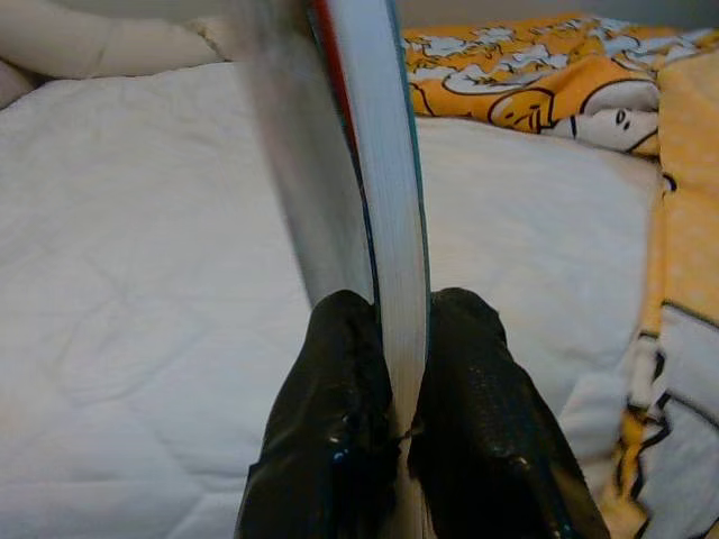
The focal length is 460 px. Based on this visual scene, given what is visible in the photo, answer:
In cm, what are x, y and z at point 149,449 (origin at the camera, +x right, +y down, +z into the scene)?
(-14.5, 12.7, 31.7)

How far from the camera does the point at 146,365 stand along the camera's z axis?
1.182ft

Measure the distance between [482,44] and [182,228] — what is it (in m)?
0.908

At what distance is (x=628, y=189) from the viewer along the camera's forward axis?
0.516 metres

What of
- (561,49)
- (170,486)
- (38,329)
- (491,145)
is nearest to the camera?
(170,486)

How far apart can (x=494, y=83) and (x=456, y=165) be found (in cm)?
20.2

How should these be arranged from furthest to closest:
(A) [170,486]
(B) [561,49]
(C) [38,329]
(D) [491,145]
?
(B) [561,49]
(D) [491,145]
(C) [38,329]
(A) [170,486]

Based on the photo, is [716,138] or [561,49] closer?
[716,138]

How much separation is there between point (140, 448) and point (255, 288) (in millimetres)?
163

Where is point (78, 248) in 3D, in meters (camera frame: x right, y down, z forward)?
(-0.306, -0.020, 0.496)

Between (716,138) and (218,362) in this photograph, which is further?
(716,138)

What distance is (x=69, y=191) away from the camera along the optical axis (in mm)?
614

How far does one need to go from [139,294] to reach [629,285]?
44.2 cm

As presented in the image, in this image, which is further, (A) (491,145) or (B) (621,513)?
(A) (491,145)

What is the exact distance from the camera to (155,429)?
323 millimetres

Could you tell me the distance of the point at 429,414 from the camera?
2.60 inches

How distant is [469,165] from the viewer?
601 mm

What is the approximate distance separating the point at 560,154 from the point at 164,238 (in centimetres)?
50.6

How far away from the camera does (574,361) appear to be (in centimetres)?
35.4

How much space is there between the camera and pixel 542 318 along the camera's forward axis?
37.7 centimetres

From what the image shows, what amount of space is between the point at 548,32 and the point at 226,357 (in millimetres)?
1217

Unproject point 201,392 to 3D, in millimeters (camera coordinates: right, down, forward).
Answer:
(-117, 94, 340)

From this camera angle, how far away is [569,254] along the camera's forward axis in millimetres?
436
